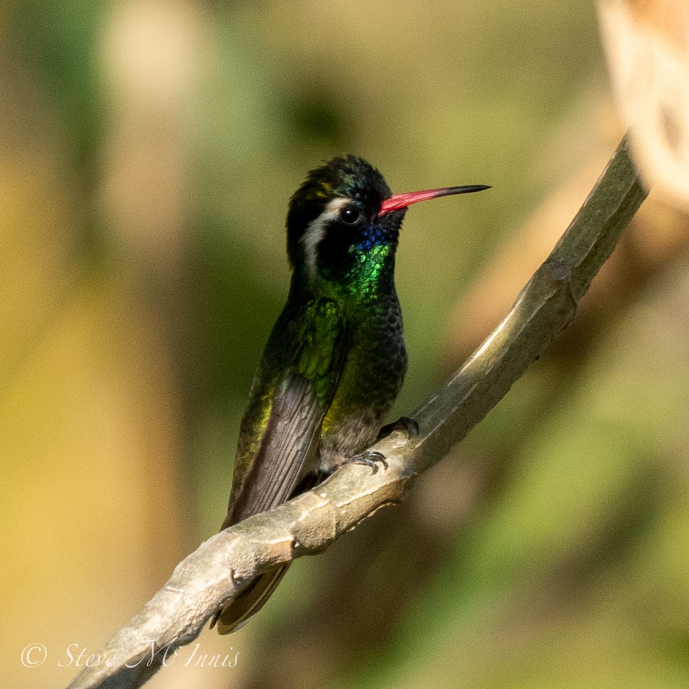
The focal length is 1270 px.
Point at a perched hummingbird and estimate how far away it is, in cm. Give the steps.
Pixel: (325, 351)
Endpoints: (238, 627), (372, 169)
Apparent size = √((372 - 238)² + (627 - 169)²) = 477 px
True size ≈ 7.2 cm
Depth = focal length × true size / apparent size = 1270 × 7.2 / 477 = 19.2 cm
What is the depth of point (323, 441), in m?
0.194
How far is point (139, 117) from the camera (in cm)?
24.5
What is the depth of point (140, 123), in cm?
24.5
